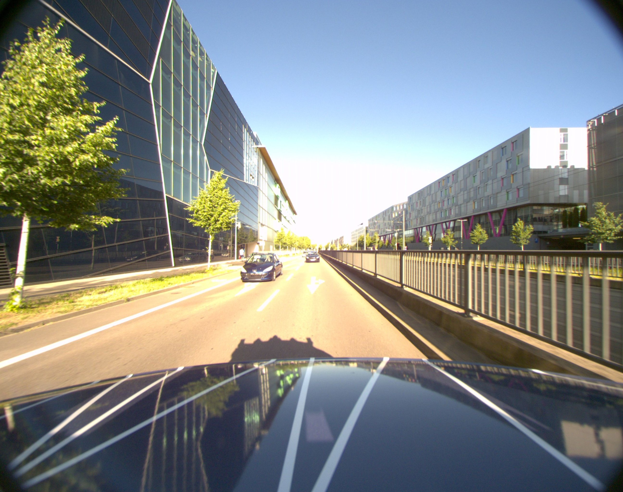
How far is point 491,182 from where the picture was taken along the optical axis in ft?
187

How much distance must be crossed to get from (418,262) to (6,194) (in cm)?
925

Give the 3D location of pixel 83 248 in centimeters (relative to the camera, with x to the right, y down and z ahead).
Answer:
(-1161, 2, 1107)

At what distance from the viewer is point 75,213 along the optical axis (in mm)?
6846

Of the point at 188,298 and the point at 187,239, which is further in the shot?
the point at 187,239

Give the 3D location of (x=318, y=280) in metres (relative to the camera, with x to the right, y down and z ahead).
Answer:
(0.34, 1.77, 11.93)

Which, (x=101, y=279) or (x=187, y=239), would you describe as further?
(x=187, y=239)

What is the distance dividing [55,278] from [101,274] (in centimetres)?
215

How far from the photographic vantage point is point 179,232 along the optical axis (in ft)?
62.1

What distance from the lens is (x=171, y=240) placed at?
1789 centimetres

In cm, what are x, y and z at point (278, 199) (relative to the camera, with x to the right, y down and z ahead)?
(-1083, -1566, 7006)

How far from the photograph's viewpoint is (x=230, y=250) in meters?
30.2

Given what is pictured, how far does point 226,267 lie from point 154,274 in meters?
7.09

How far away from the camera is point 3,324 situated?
5.14m

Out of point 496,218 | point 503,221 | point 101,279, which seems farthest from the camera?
point 496,218

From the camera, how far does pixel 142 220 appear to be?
14.8 m

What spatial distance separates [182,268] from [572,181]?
244 feet

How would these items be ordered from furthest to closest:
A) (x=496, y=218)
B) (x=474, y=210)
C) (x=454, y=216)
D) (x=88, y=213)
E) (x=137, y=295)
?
1. (x=454, y=216)
2. (x=474, y=210)
3. (x=496, y=218)
4. (x=137, y=295)
5. (x=88, y=213)

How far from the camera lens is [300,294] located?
8.42 meters

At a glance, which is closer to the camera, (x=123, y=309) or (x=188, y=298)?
(x=123, y=309)

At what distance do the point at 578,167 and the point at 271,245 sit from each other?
70.9 m

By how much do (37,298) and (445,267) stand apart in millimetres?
12405

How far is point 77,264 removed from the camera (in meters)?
10.8
